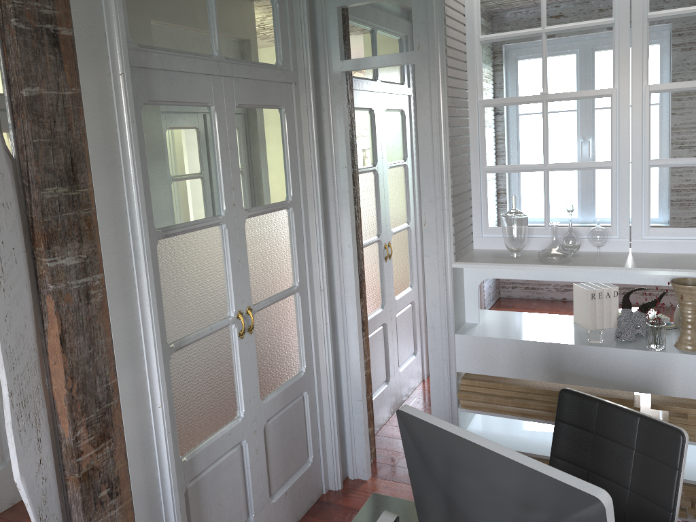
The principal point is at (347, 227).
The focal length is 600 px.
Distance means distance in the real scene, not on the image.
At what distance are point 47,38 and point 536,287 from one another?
567 cm

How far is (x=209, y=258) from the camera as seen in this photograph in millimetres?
2325

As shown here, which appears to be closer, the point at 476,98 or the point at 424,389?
the point at 476,98

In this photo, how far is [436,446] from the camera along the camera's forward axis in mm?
1232

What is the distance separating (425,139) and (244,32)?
93cm

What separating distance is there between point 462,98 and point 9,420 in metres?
2.28

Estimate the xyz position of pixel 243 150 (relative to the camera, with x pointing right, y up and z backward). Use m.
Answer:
(-0.44, 0.32, -2.52)

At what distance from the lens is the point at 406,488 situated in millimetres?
3122

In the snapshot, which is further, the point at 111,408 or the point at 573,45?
the point at 573,45

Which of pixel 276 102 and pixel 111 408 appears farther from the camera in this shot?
pixel 276 102

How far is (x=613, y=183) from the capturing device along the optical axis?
2.76m

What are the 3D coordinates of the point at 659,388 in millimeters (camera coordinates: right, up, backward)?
(1296, -670, -2504)

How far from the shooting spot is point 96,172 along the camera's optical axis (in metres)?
1.78

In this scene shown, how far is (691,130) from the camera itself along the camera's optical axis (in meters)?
2.61

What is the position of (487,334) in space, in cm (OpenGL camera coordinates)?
(66, -51, -283)

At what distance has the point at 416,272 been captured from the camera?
4.35 meters

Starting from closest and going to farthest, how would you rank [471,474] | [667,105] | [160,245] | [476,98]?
[471,474] → [160,245] → [667,105] → [476,98]

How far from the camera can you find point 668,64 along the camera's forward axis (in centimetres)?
261

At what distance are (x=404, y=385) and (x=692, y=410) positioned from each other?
200 centimetres

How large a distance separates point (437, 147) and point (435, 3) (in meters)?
0.63

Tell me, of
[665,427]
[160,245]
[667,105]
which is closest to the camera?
[665,427]

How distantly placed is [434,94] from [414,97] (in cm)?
159

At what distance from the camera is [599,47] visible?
8.94 ft
